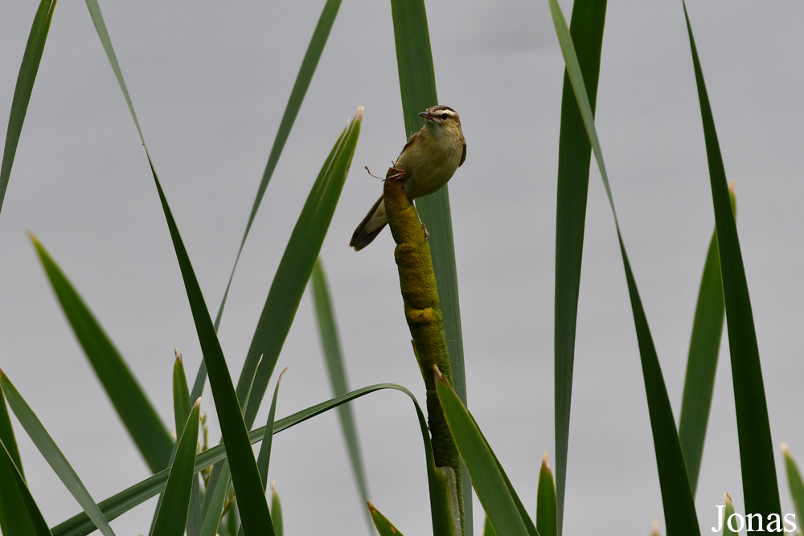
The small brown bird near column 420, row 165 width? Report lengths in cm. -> 3.7 cm.
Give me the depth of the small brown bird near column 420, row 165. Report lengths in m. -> 0.650 m.
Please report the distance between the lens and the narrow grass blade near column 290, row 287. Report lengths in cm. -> 61.9 cm.
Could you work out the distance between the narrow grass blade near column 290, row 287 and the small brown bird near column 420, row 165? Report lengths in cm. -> 11.6 cm.
